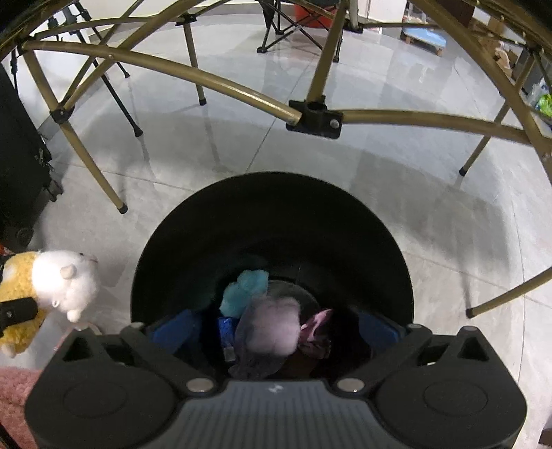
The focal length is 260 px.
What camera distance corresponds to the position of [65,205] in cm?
54.5

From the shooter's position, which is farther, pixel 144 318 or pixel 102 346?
pixel 144 318

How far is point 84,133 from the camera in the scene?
681 mm

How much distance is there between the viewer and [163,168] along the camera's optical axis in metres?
0.583

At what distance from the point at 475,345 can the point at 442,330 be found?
0.461 metres

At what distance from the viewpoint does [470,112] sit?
771mm

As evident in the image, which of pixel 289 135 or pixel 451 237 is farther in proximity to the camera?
pixel 289 135

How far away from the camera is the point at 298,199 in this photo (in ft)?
0.803

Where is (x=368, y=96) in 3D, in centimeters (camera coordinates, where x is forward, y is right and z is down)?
(72.9, 31.3, -52.5)

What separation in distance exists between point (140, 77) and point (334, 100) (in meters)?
0.845

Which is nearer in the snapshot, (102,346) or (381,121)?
(102,346)

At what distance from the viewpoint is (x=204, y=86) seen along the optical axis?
0.605ft

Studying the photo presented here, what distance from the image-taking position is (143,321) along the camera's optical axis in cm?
18.0

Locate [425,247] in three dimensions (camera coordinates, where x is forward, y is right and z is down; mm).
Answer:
(498, 325, -6)

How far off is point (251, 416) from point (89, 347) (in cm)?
5.9

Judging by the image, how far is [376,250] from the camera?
8.62 inches

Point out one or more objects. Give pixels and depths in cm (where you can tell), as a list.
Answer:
- round black bin (272, 224): 29.0 cm
- pink rug (13, 397)

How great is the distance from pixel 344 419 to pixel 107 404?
2.08 inches
